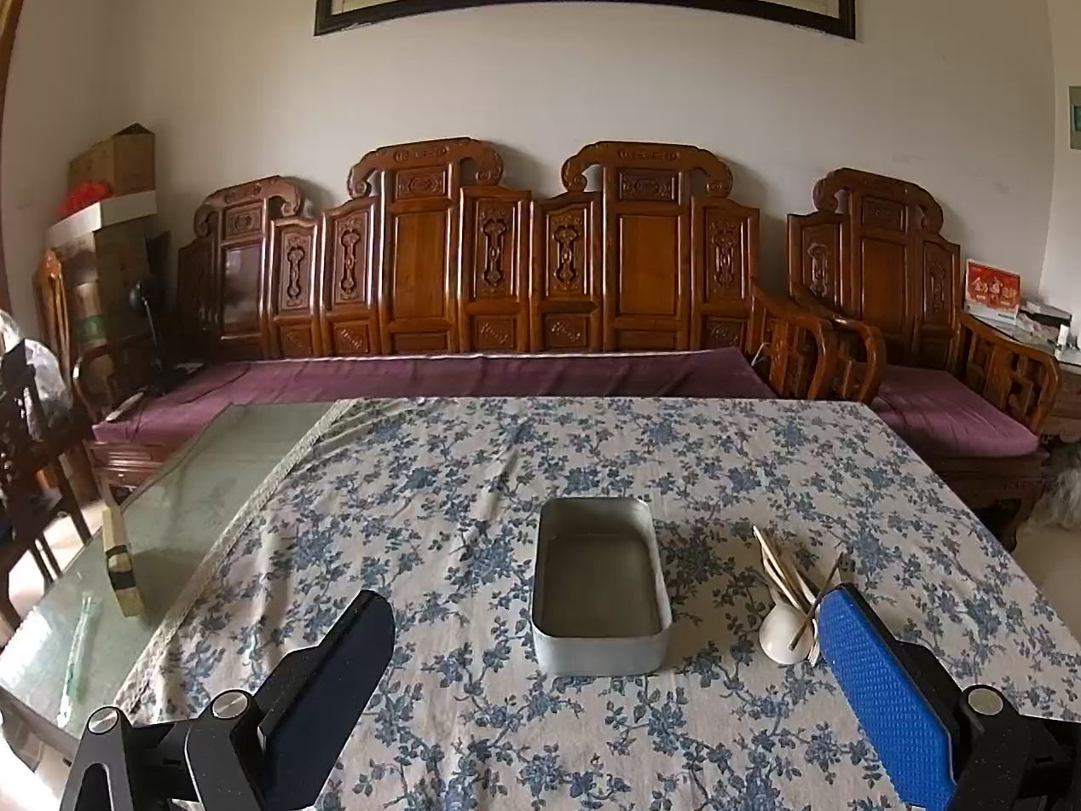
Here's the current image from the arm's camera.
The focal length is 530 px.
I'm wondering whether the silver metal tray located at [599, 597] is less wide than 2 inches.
no
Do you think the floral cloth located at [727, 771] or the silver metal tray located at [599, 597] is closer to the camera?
That's the floral cloth.
